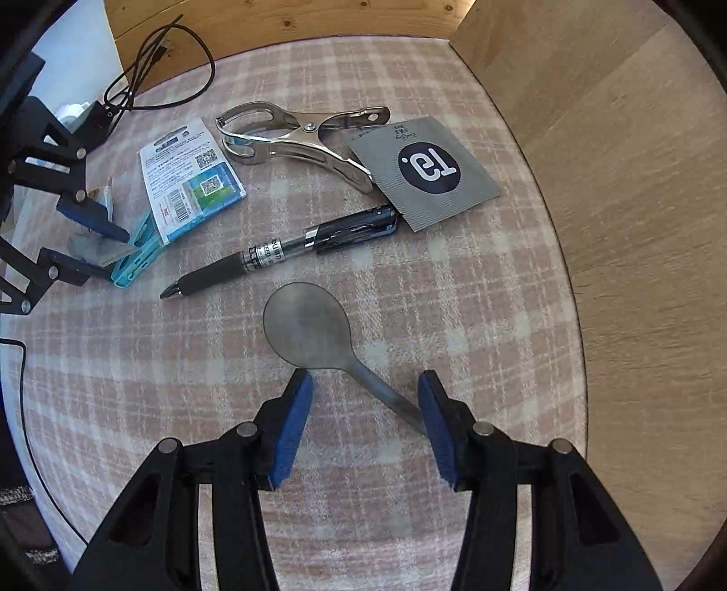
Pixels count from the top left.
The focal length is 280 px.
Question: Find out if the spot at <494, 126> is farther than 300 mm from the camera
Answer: No.

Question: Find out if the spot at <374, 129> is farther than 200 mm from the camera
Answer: No.

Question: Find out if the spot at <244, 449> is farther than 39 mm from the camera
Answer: Yes.

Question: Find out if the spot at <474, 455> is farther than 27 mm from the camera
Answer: Yes.

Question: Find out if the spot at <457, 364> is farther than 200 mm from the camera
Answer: No.

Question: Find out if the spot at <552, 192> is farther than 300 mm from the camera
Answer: No.

